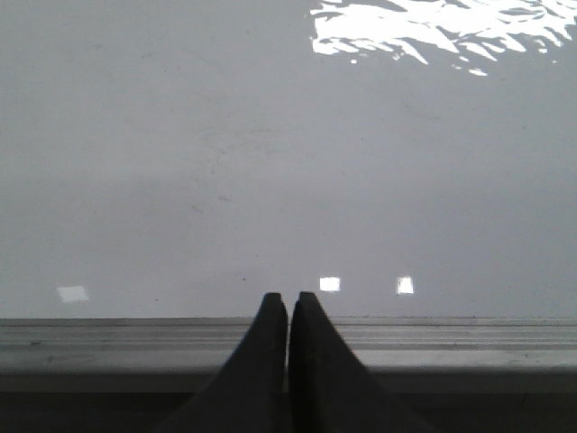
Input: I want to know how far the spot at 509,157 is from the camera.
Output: approx. 7.7 inches
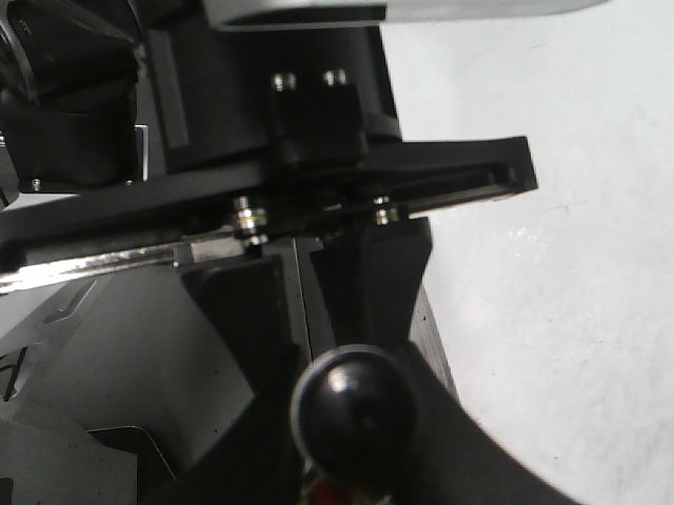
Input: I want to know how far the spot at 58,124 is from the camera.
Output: approx. 14.0 inches
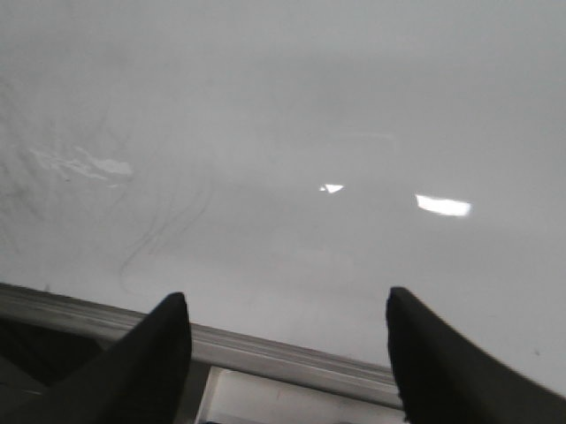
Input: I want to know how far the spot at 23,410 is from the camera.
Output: approx. 2.6 inches
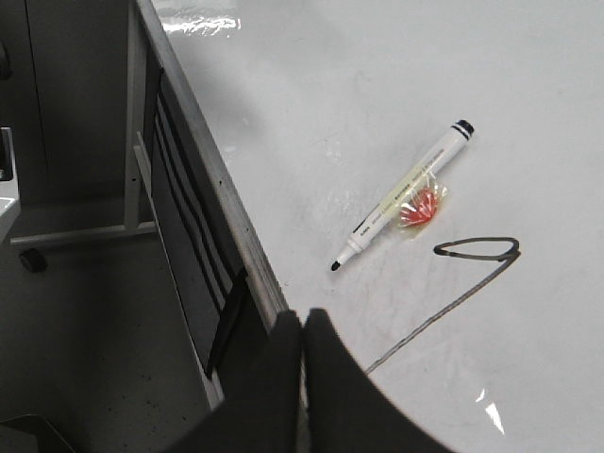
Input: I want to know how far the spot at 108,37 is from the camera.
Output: approx. 42.5 inches
